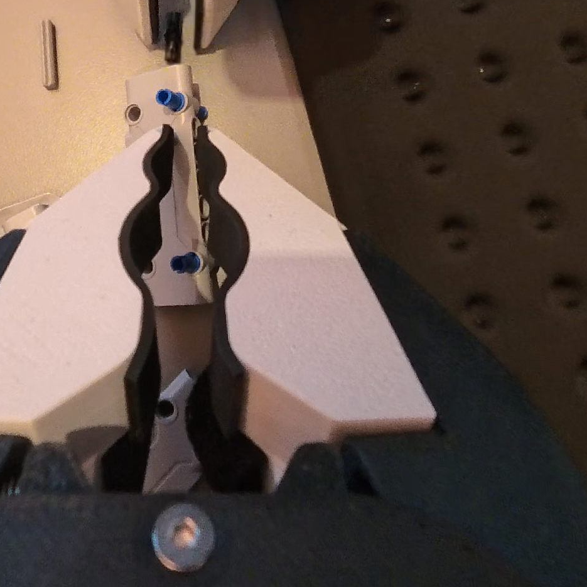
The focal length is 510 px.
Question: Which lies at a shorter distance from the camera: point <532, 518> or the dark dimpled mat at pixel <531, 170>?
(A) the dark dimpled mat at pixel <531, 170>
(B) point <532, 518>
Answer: (B) point <532, 518>

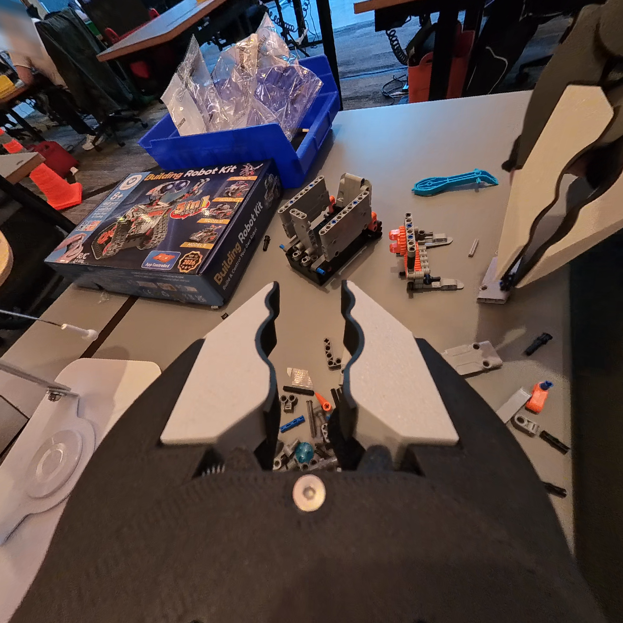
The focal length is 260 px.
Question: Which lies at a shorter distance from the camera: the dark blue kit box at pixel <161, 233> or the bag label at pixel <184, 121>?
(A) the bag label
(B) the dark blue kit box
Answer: (B) the dark blue kit box

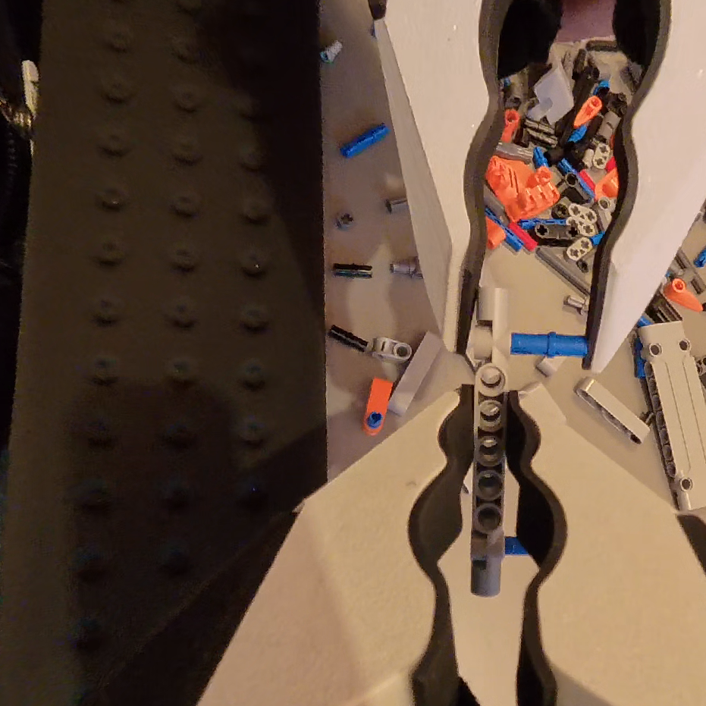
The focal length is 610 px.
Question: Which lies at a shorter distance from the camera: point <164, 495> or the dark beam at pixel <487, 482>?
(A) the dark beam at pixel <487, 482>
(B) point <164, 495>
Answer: (A) the dark beam at pixel <487, 482>

